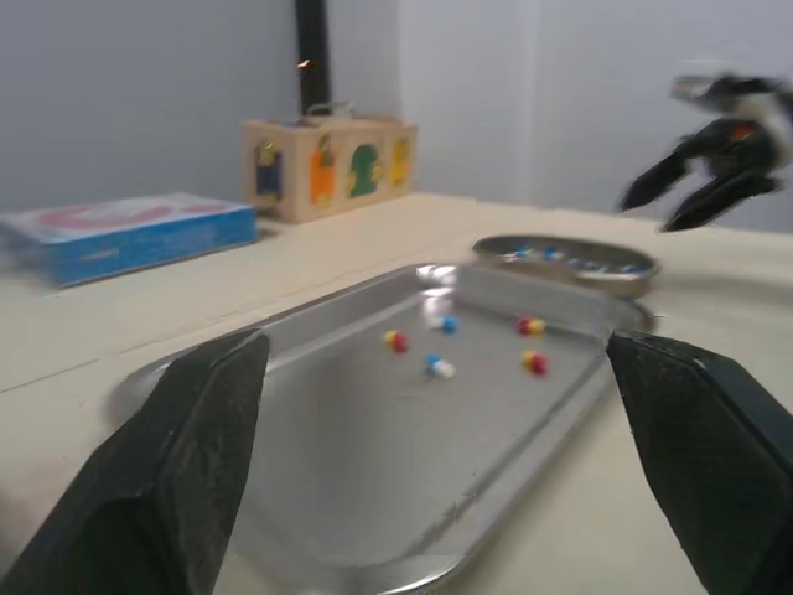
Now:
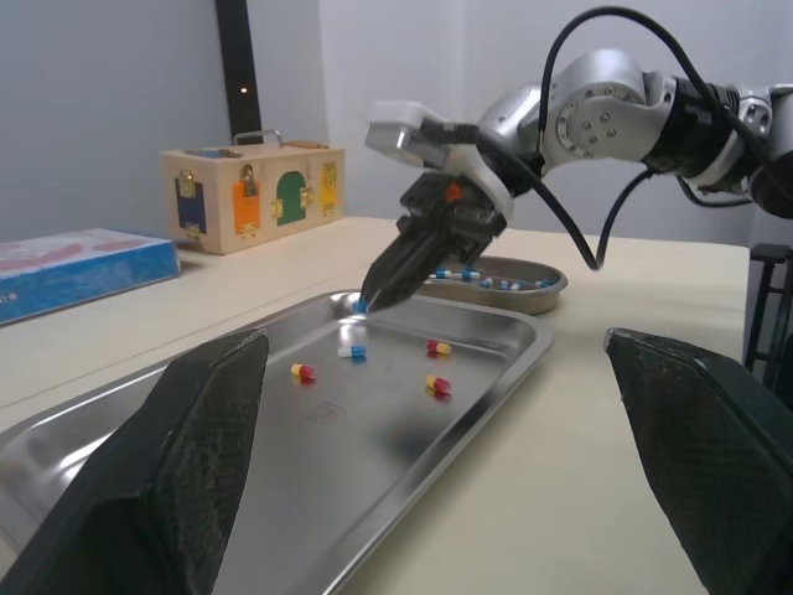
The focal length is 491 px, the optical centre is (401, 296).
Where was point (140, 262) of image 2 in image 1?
[224, 226]
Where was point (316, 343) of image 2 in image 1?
[404, 313]
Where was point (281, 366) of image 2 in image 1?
[370, 334]
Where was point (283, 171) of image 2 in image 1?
[358, 144]
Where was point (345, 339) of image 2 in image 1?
[430, 310]
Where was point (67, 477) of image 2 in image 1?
hidden
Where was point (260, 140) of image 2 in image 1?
[332, 112]
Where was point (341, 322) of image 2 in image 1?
[426, 294]
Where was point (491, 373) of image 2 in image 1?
[587, 354]
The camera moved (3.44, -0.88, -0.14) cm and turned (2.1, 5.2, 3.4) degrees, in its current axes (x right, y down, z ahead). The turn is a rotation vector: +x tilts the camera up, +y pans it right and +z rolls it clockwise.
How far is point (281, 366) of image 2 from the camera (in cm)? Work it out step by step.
In image 1: (370, 334)
Lens distortion: small
Corrected for the turn = (370, 334) rotated by (-2.1, -5.2, -3.4) degrees = (328, 356)
Shift in x = 328 - 281 = 47 px
Pixels from centre = 328 - 401 = -73 px
Depth = (focal length × move right - pixels from centre × move ahead) / shift = (491 × 3.44 - (-73) × (-0.14)) / 47 = (1689.04 - 10.22) / 47 = 1678.82 / 47 = 35.7 cm
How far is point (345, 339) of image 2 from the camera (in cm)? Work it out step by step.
In image 1: (430, 310)
Lens distortion: small
Corrected for the turn = (430, 310) rotated by (-2.1, -5.2, -3.4) degrees = (387, 328)
Shift in x = 387 - 345 = 42 px
Pixels from centre = 387 - 401 = -14 px
Depth = (focal length × move right - pixels from centre × move ahead) / shift = (491 × 3.44 - (-14) × (-0.14)) / 42 = (1689.04 - 1.96) / 42 = 1687.08 / 42 = 40.2 cm
